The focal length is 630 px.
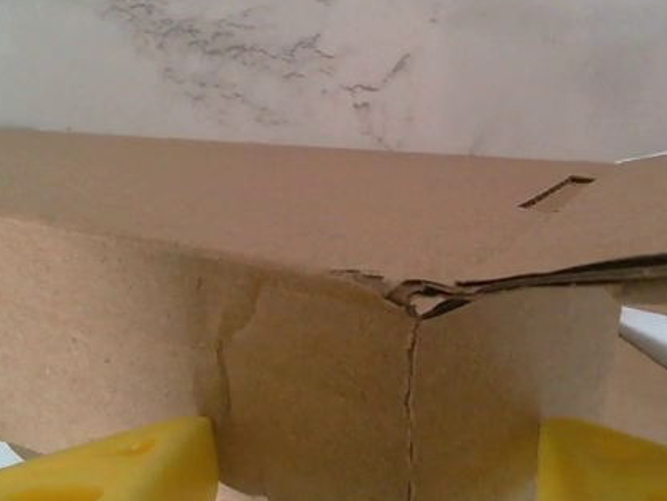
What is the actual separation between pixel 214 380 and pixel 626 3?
0.567ft

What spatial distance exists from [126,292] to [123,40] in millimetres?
234

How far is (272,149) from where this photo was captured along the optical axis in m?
0.247

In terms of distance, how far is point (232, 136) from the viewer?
273mm

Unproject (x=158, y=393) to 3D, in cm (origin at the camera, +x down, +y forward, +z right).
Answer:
(2.2, 10.1, -2.7)

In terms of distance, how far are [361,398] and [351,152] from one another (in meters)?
0.168

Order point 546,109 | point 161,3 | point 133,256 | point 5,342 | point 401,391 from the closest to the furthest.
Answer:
1. point 401,391
2. point 133,256
3. point 5,342
4. point 546,109
5. point 161,3

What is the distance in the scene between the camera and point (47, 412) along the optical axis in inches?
4.78

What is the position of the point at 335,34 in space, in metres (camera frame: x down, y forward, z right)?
(-0.084, 0.239, 0.001)

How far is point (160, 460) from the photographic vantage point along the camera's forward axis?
79 mm

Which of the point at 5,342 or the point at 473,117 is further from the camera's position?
the point at 473,117

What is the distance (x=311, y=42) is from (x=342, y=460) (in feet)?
0.643

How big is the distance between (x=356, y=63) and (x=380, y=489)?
18.7cm

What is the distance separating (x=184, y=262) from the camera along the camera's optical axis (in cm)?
8.9

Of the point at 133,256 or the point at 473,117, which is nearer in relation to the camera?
the point at 133,256

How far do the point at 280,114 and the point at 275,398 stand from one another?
188 millimetres

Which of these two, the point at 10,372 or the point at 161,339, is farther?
the point at 10,372

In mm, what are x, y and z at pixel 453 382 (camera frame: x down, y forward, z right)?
(16, 78, 15)

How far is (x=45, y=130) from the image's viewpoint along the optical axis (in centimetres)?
33.3

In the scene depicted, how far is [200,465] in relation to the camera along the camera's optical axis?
0.296 ft

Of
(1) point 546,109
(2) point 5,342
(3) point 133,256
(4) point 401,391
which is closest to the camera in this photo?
(4) point 401,391

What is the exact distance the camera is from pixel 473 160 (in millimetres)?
215

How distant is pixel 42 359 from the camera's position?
0.383 feet
